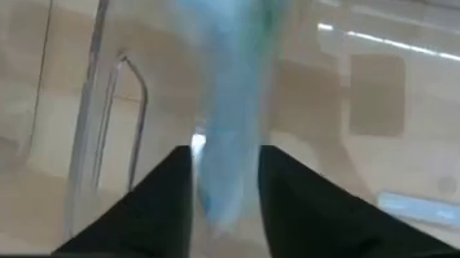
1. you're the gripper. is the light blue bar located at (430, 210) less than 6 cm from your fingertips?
No
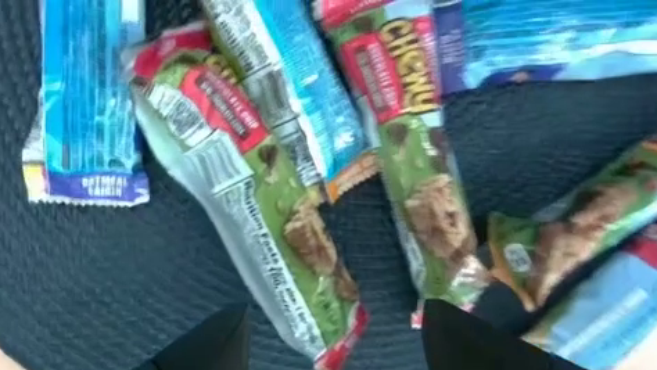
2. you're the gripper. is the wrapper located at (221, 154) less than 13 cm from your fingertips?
Yes
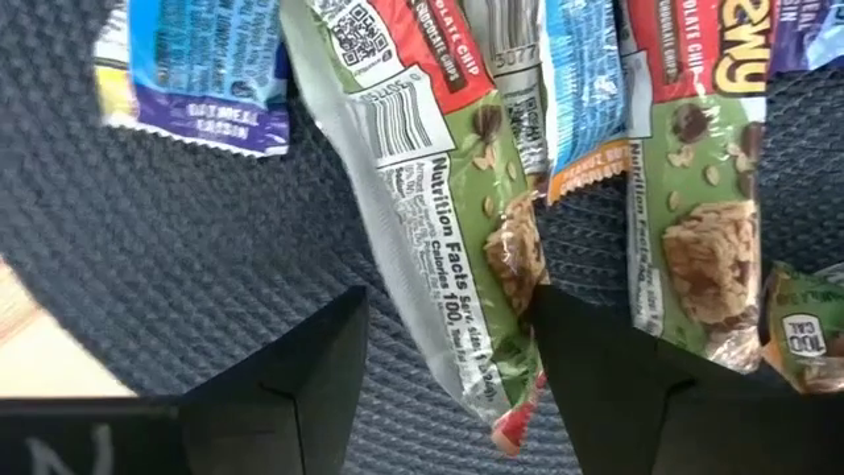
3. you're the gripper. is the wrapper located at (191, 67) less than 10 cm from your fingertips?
Yes
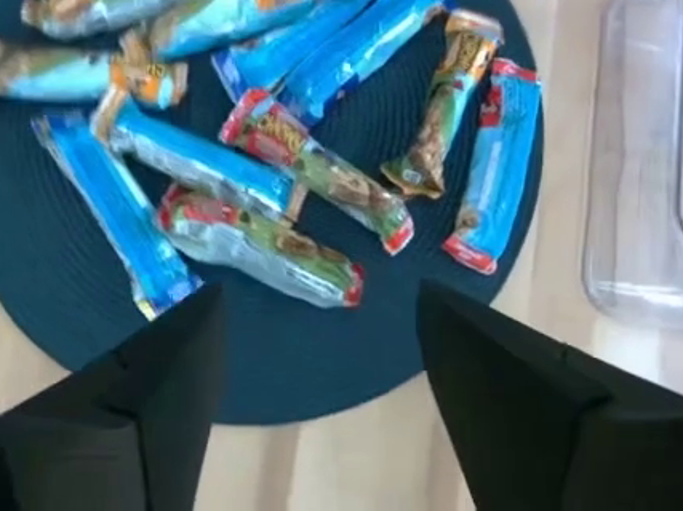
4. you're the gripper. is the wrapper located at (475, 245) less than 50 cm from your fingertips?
Yes
